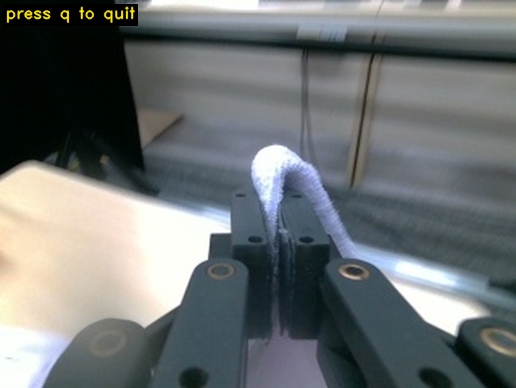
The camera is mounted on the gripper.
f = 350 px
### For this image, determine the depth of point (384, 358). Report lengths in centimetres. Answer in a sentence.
The distance between the camera and point (384, 358) comes out to 5.0 cm.

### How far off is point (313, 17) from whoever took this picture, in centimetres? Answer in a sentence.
The camera is separated from point (313, 17) by 108.7 cm.

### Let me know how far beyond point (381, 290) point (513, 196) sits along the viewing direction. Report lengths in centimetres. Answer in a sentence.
Measured from the camera, point (513, 196) sits behind point (381, 290) by 142.4 cm.

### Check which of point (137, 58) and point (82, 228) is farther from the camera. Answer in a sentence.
Of point (137, 58) and point (82, 228), the one with the larger depth is point (137, 58).

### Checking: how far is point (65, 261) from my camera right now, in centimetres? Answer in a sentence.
Relative to the camera, point (65, 261) sits at a depth of 46.6 cm.

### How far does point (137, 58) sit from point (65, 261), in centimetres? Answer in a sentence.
Point (65, 261) and point (137, 58) sit about 137.3 cm from each other.

